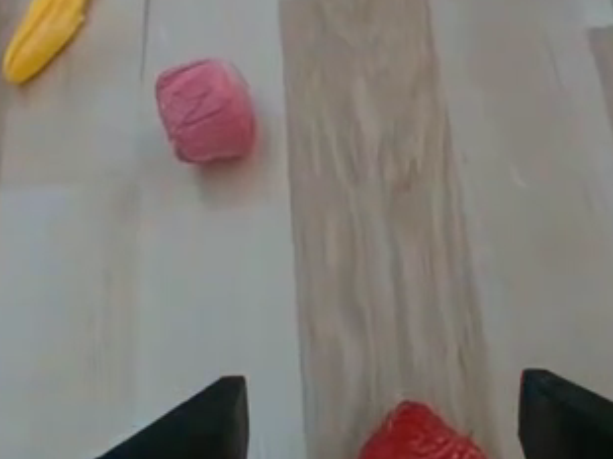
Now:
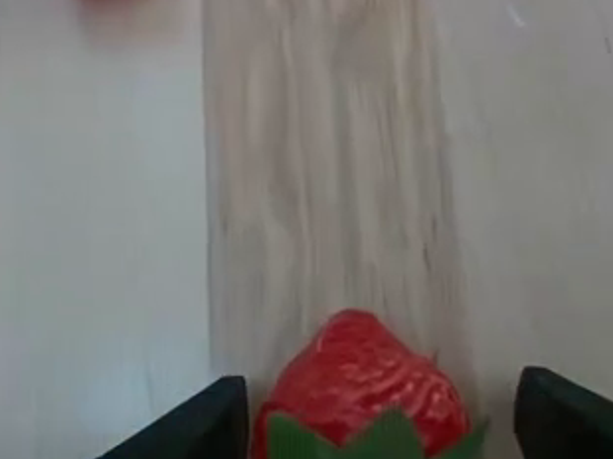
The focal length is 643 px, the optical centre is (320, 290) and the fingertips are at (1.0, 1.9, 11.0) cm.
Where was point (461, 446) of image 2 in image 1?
out of view
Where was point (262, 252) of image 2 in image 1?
[339, 356]
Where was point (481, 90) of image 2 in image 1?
[497, 233]
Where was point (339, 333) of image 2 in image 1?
[403, 418]
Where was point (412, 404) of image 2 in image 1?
out of view
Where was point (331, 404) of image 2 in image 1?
out of view
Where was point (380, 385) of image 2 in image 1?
[435, 455]
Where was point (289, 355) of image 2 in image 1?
[363, 434]
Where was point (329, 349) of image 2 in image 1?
[397, 429]
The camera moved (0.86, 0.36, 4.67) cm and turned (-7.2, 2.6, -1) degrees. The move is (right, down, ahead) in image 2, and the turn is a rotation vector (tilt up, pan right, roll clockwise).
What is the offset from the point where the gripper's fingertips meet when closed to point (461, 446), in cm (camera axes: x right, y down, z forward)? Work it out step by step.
Match in image 1: out of view, so can't triangulate
Depth ~ 9.6 cm
Right of the camera = (x - centre x) * depth / focal length = (461 - 320) * 9.6 / 643 = 2.1 cm
Down from the camera = (y - centre y) * depth / focal length = (446 - 290) * 9.6 / 643 = 2.3 cm
Offset = (right, down, depth) - fingertips = (2.1, 2.3, 9.6) - (1.0, 1.9, 11.0) = (1.1, 0.4, -1.4) cm
Between the fingers? yes
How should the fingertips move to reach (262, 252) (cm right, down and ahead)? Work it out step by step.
Match in image 1: (339, 356)
Lens distortion: small
Without the rotation = (339, 356) rotated by (7.2, -2.6, 1) degrees = (309, 275)
Disparity in x = 309 - 262 = 47 px
Pixels from centre = 309 - 320 = -11 px
Depth = (focal length * move right - pixels from centre * move ahead) / disparity = (643 * 0.86 - (-11) * 4.67) / 47 = (552.98 - (-51.37)) / 47 = 604.35 / 47 = 12.9 cm
Right of the camera = (x - centre x) * depth / focal length = (262 - 320) * 12.9 / 643 = -1.2 cm
Down from the camera = (y - centre y) * depth / focal length = (252 - 290) * 12.9 / 643 = -0.8 cm
Offset = (right, down, depth) - fingertips = (-1.2, -0.8, 12.9) - (1.0, 1.9, 11.0) = (-2.2, -2.7, 1.9) cm
Between the fingers? no
